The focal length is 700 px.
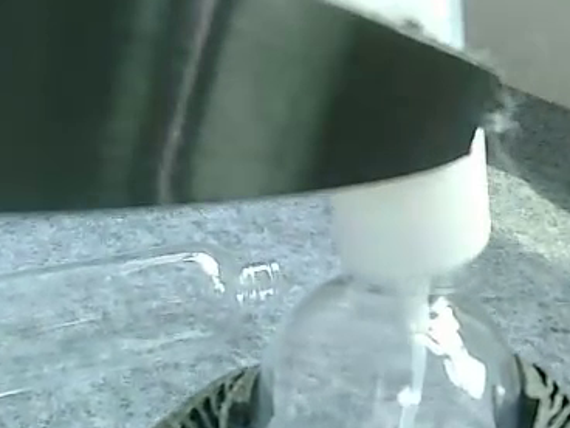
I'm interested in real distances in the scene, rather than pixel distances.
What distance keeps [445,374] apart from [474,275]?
21.7 cm

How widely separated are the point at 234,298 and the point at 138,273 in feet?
0.142

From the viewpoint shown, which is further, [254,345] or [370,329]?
[254,345]

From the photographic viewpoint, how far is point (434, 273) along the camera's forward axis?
0.103m

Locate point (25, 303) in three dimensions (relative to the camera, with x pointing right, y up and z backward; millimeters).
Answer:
(-102, -36, -293)

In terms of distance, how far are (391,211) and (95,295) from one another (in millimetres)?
222

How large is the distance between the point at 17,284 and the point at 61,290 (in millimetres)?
18

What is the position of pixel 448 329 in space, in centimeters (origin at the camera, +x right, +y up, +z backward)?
(2.6, -1.8, -10.7)

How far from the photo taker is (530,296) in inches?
12.00

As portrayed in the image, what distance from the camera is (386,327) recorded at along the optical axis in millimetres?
107

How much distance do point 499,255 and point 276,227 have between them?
0.109m

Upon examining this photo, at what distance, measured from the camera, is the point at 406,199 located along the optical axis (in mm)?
98

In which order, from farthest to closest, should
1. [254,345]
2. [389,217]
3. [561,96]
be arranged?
[561,96] > [254,345] > [389,217]

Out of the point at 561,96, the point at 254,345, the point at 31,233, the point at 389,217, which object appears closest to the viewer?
the point at 389,217

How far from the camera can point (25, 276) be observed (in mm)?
306

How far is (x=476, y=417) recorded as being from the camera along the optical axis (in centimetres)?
10.8

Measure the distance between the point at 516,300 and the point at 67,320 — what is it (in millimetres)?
189

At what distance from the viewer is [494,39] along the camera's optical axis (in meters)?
0.475

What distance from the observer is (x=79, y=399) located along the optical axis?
0.255 m

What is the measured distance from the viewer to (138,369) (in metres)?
0.267

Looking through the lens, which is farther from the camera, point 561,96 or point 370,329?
point 561,96

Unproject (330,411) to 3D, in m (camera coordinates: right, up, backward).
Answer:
(0.007, -0.031, -0.109)

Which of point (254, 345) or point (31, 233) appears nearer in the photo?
point (254, 345)
